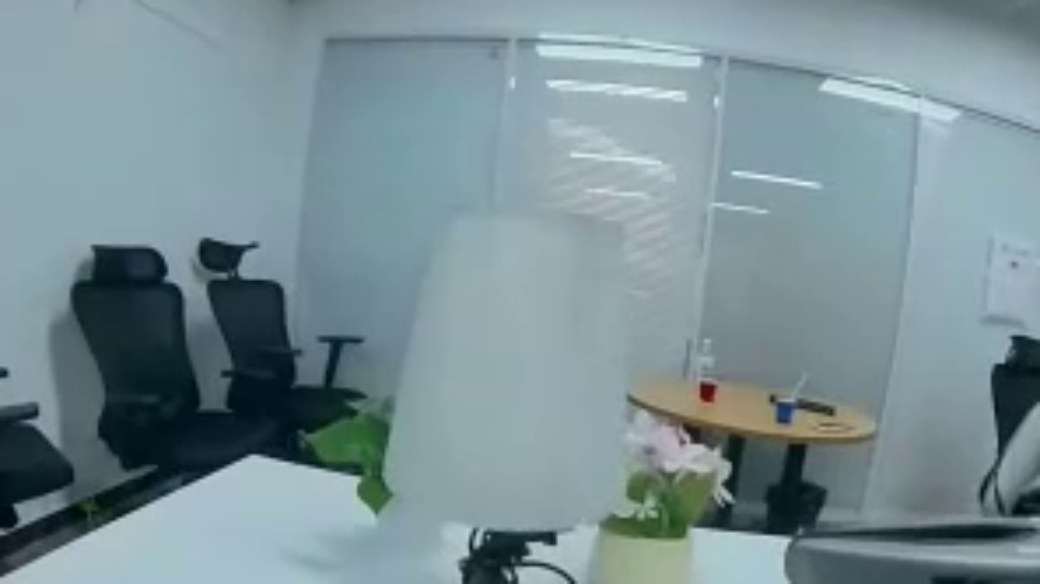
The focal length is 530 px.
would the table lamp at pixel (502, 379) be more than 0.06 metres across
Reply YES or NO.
YES

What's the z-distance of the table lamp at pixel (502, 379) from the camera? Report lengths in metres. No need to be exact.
0.27

